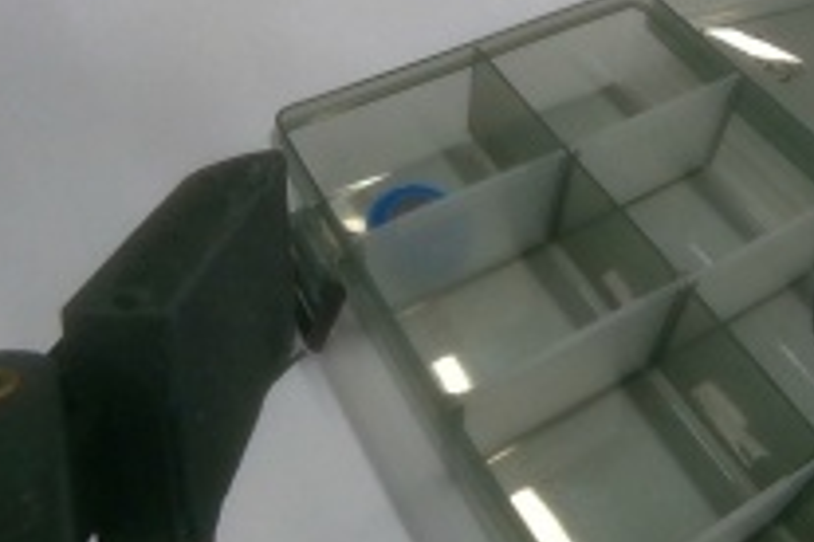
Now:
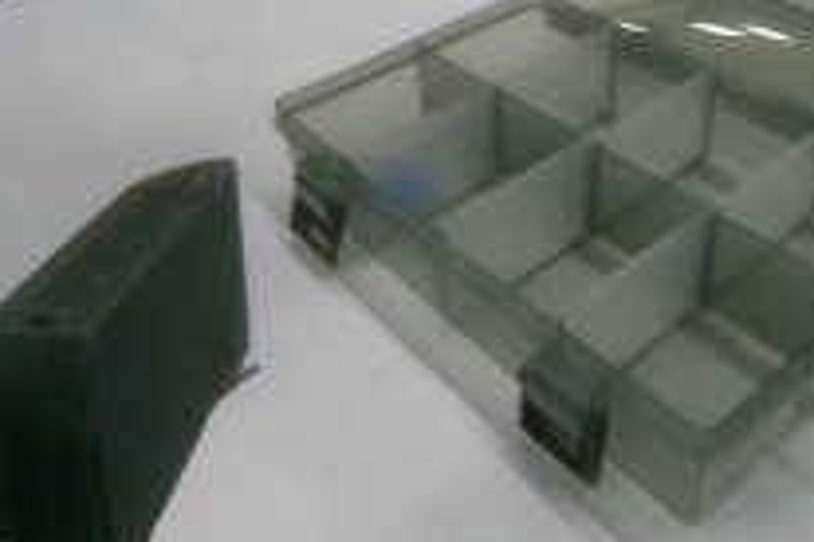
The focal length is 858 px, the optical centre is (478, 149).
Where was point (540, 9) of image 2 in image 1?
[642, 10]
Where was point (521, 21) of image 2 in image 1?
[614, 22]
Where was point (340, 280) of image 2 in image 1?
[324, 371]
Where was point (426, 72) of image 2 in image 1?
[480, 84]
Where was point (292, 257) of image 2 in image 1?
hidden
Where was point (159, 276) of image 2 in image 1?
on the gripper
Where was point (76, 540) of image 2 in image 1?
on the gripper
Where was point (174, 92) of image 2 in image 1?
[168, 10]
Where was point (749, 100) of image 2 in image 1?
out of view
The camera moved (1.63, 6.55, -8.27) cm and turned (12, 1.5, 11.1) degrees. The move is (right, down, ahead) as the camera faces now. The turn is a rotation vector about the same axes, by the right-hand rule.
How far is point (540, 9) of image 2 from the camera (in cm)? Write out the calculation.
Same point in image 1: (642, 10)
Lens distortion: small
With the camera's turn undone = (642, 10) rotated by (-12, -1.5, -11.1) degrees = (605, 164)
Shift in y = 164 - 9 = 155 px
Pixels from centre = 164 - 149 = 15 px
Depth = (focal length * move down - pixels from centre * move ahead) / shift = (858 * 6.55 - 15 * (-8.27)) / 155 = (5619.9 - (-124.05)) / 155 = 5743.95 / 155 = 37.1 cm
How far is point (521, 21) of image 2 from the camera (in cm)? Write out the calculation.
Same point in image 1: (614, 22)
Lens distortion: small
With the camera's turn undone = (614, 22) rotated by (-12, -1.5, -11.1) degrees = (580, 180)
Shift in y = 180 - 21 = 159 px
Pixels from centre = 180 - 149 = 31 px
Depth = (focal length * move down - pixels from centre * move ahead) / shift = (858 * 6.55 - 31 * (-8.27)) / 159 = (5619.9 - (-256.37)) / 159 = 5876.27 / 159 = 37.0 cm
